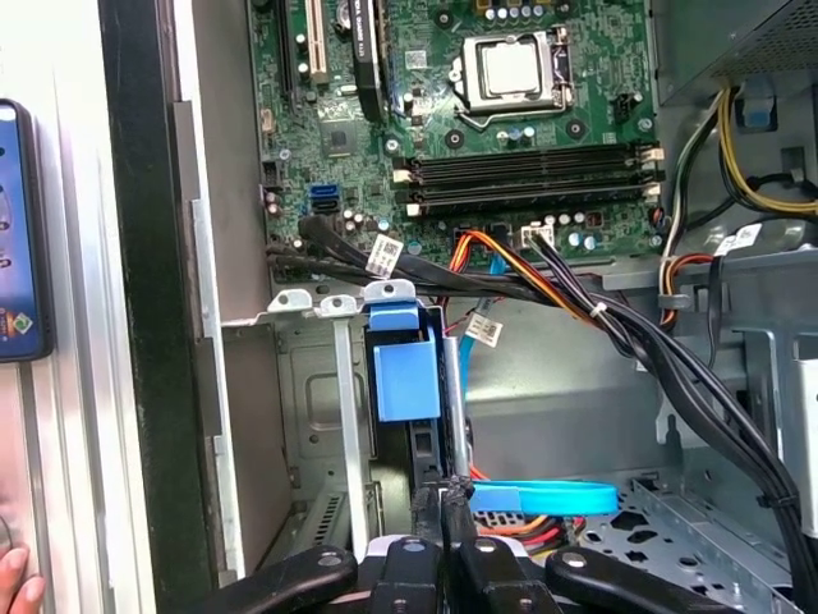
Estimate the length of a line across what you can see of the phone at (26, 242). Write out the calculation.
Real size: about 15.8 cm
Endpoints: (26, 113), (26, 360)
Apparent size = 360 - 113 = 247 px
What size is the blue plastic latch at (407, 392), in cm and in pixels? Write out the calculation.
Real size: about 2.6 cm
Endpoints: (404, 344), (410, 419)
Apparent size = sqrt((410 - 404)^2 + (419 - 344)^2) = 75 px
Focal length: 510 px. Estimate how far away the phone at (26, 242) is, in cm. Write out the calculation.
Distance from the camera = focal length * real size / apparent size = 510 * 15.8 / 247 = 32.6 cm
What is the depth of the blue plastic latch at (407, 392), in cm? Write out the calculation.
Distance from the camera = focal length * real size / apparent size = 510 * 2.6 / 75 = 17.7 cm
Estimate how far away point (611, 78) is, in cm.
31.0
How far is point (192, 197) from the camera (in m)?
0.160
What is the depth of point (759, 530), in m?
0.247
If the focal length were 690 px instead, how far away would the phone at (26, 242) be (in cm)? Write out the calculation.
Distance from the camera = focal length * real size / apparent size = 690 * 15.8 / 247 = 44.1 cm
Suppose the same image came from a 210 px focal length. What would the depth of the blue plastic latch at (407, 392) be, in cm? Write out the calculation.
Distance from the camera = focal length * real size / apparent size = 210 * 2.6 / 75 = 7.3 cm
